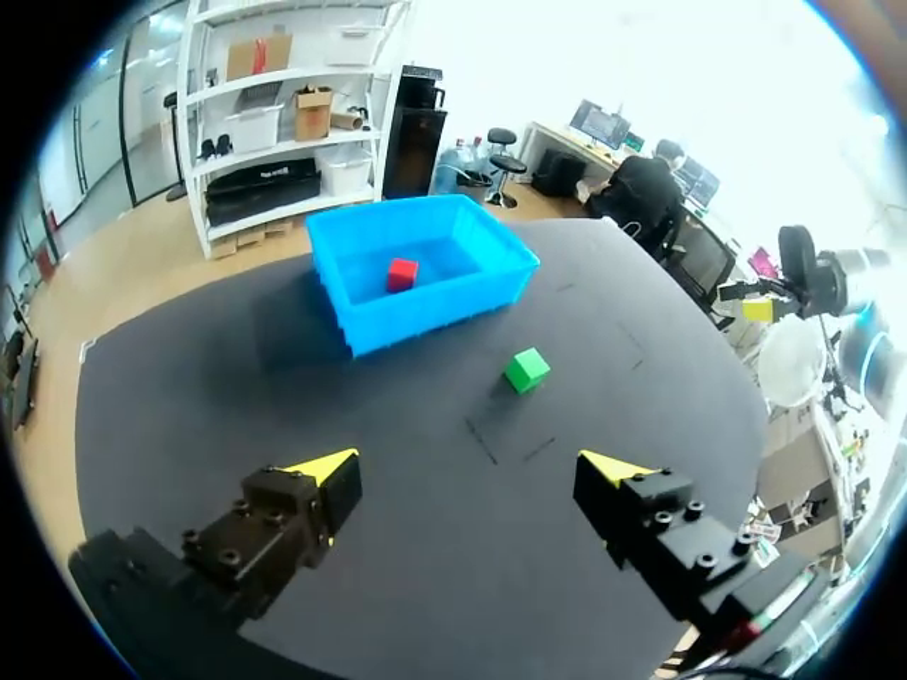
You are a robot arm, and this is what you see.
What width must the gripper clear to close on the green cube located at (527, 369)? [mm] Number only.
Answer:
40
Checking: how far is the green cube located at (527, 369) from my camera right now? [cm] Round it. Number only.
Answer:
28
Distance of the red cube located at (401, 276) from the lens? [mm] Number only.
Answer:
314
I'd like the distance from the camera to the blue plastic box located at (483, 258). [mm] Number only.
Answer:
396
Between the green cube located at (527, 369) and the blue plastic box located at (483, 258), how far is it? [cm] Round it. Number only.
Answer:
19
